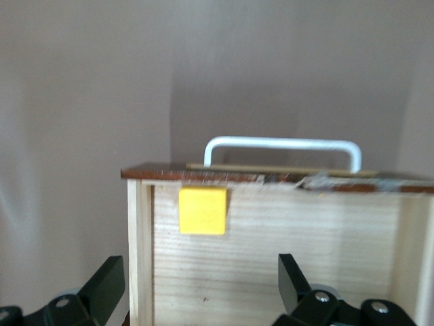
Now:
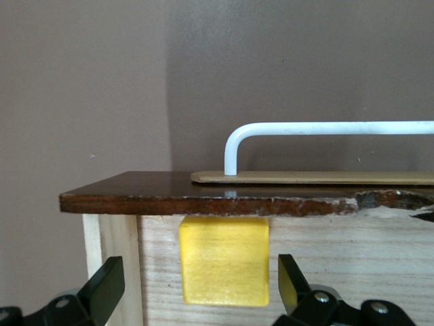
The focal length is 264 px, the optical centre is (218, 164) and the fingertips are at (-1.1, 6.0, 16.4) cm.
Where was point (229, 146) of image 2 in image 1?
[207, 149]
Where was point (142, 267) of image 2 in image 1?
[153, 221]
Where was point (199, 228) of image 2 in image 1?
[189, 190]
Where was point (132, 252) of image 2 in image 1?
[148, 210]
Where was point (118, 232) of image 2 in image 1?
[143, 196]
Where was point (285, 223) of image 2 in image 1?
[240, 194]
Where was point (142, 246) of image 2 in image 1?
[153, 208]
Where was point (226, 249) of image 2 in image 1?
[203, 202]
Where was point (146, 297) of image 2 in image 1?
[154, 240]
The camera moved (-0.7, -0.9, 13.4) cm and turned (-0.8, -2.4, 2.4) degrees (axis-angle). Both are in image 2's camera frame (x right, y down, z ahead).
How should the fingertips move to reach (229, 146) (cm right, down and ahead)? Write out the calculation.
Same point in image 1: (207, 149)
Lens distortion: small
Corrected for the turn = (207, 149) rotated by (0.8, 2.4, -2.4) degrees = (217, 146)
Parallax in x = 217 - 229 = -12 px
Pixels from centre = 217 - 218 = -1 px
Depth = (focal length * move right - pixels from centre * move ahead) / parallax = (264 * (-0.7) - (-1) * 13.4) / (-12) = (-184.8 - (-13.4)) / (-12) = -171.4 / (-12) = 14.3 cm
Right of the camera = (x - centre x) * depth / focal length = (229 - 218) * 14.3 / 264 = 0.6 cm
Down from the camera = (y - centre y) * depth / focal length = (146 - 164) * 14.3 / 264 = -1.0 cm
From the fingertips = (right, down, depth) - fingertips = (0.6, -1.0, 14.3) - (-1.1, 6.0, 16.4) = (1.7, -7.0, -2.1) cm
Between the fingers? no
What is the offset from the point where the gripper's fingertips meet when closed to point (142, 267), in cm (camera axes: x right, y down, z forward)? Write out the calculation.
Same point in image 1: (153, 221)
Lens distortion: small
Corrected for the turn = (153, 221) rotated by (0.8, 2.4, -2.4) degrees = (167, 219)
Parallax in y = 219 - 267 = -48 px
Pixels from centre = 219 - 164 = 55 px
Depth = (focal length * move down - pixels from centre * move ahead) / parallax = (264 * (-0.9) - 55 * 13.4) / (-48) = (-237.6 - 737) / (-48) = -974.6 / (-48) = 20.3 cm
Right of the camera = (x - centre x) * depth / focal length = (142 - 218) * 20.3 / 264 = -5.8 cm
Down from the camera = (y - centre y) * depth / focal length = (267 - 164) * 20.3 / 264 = 7.9 cm
From the fingertips = (right, down, depth) - fingertips = (-5.8, 7.9, 20.3) - (-1.1, 6.0, 16.4) = (-4.7, 1.9, 3.9) cm
Between the fingers? no
